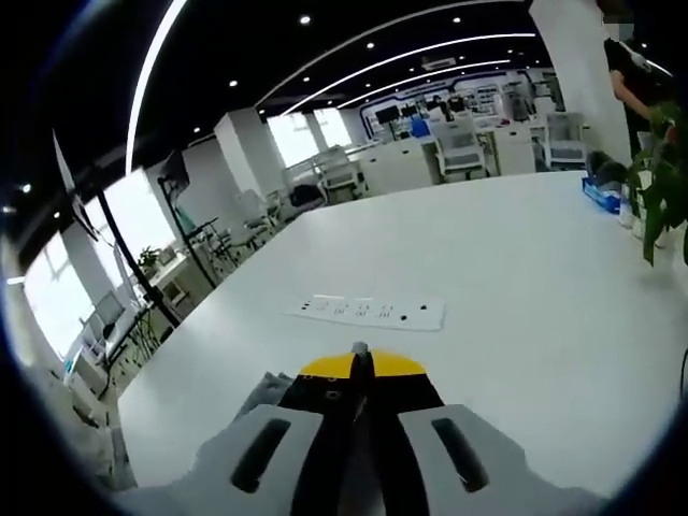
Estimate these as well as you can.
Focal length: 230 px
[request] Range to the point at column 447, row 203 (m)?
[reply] 0.61
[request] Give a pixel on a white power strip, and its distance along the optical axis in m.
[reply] column 364, row 313, 0.36 m
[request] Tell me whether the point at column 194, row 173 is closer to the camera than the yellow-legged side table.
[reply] Not in this picture.
